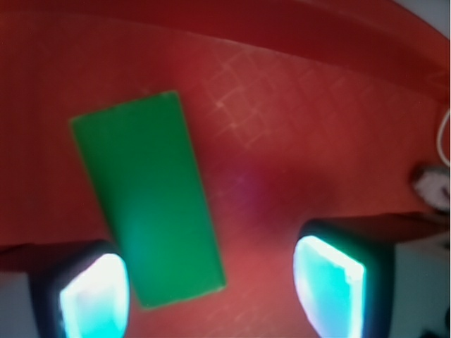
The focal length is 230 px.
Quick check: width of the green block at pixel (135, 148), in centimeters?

3.4 centimeters.

